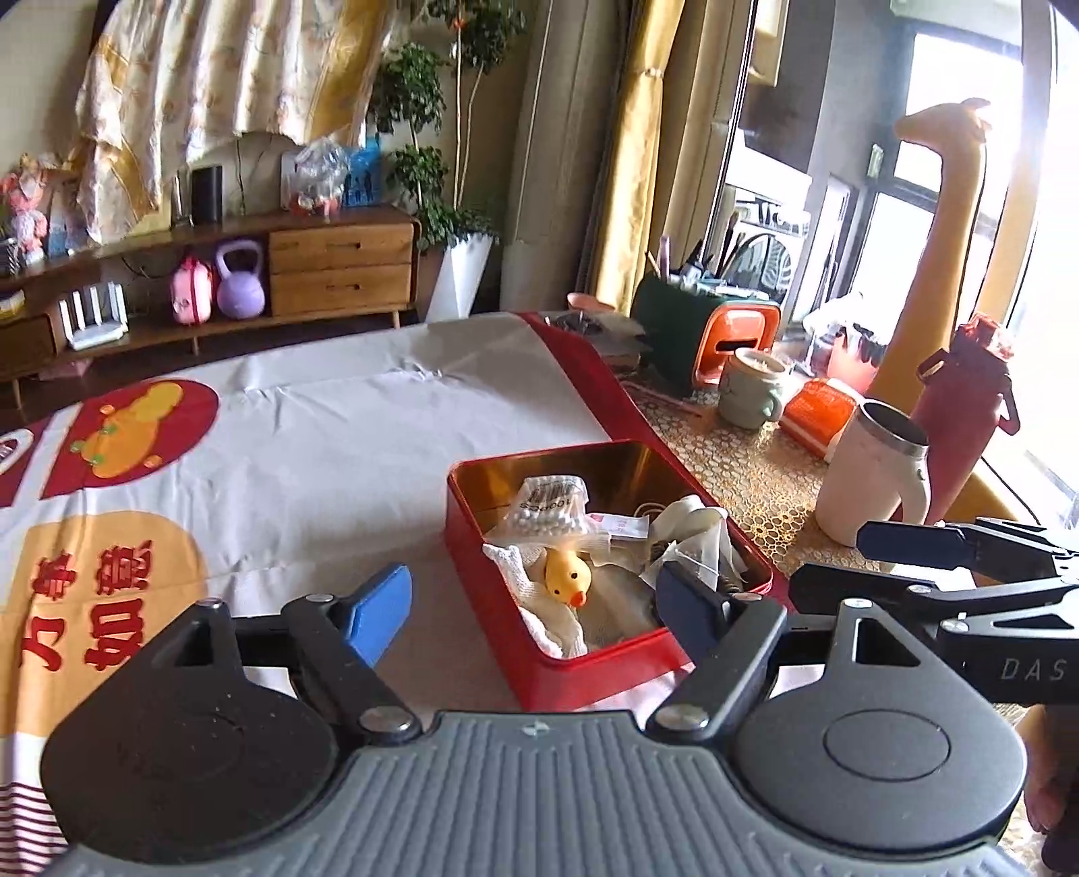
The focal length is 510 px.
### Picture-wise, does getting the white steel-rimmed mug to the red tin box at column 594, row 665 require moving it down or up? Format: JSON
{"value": "down"}

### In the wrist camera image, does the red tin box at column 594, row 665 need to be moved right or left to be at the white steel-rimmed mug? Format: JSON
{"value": "right"}

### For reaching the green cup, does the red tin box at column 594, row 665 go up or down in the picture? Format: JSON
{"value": "up"}

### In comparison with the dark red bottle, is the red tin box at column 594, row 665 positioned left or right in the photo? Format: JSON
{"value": "left"}

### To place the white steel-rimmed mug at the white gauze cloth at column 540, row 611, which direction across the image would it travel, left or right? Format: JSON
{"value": "left"}

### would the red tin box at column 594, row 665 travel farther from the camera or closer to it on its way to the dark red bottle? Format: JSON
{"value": "farther"}

